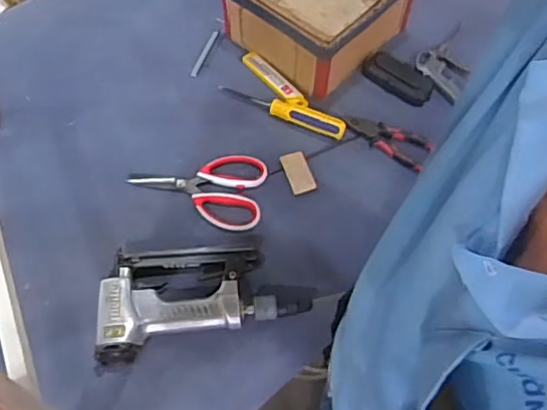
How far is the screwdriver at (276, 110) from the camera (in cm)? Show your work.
Opposite edges: (219, 86), (345, 134)
Physical span parallel to the image plane ≈ 20.4 cm
Apparent span = √((345 − 219)² + (134 − 86)²) = 135 px
Focal length ≈ 570 px
Depth = focal length × physical span ÷ apparent span = 570 × 20.4 ÷ 135 = 86.1 cm
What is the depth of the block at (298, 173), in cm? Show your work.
Opposite edges: (289, 153), (306, 194)
Physical span parallel to the image plane ≈ 6.3 cm
Apparent span = √((306 − 289)² + (194 − 153)²) = 44 px
Depth = focal length × physical span ÷ apparent span = 570 × 6.3 ÷ 44 = 81.6 cm
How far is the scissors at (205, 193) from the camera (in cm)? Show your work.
Opposite edges: (126, 181), (259, 205)
Physical span parallel to the image plane ≈ 18.9 cm
Apparent span = √((259 − 126)² + (205 − 181)²) = 135 px
Depth = focal length × physical span ÷ apparent span = 570 × 18.9 ÷ 135 = 79.8 cm
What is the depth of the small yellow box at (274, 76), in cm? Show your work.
Opposite edges: (248, 52), (305, 105)
Physical span parallel to the image plane ≈ 12.2 cm
Apparent span = √((305 − 248)² + (105 − 52)²) = 78 px
Depth = focal length × physical span ÷ apparent span = 570 × 12.2 ÷ 78 = 89.2 cm
